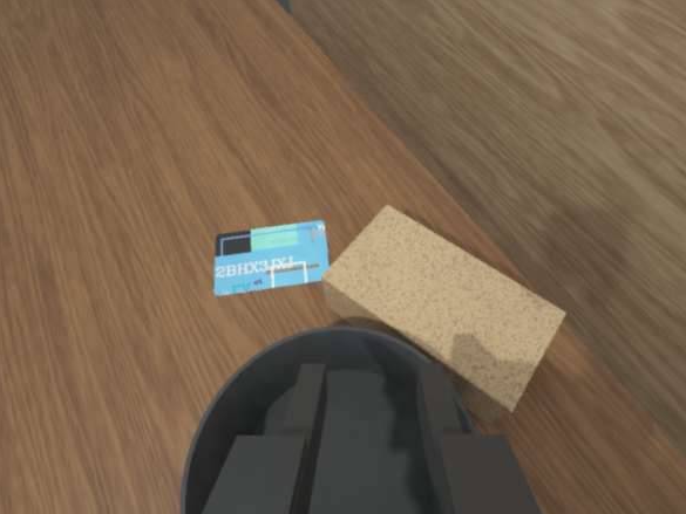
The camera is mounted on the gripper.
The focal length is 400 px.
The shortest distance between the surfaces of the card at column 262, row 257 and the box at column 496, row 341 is 14 millimetres.
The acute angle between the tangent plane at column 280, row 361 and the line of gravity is 1°.
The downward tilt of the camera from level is 60°.
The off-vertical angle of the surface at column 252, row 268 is 90°.
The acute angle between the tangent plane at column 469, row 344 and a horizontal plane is 0°.
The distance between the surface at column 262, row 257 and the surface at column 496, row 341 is 183 millimetres.
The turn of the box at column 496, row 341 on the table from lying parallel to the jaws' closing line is 37°.
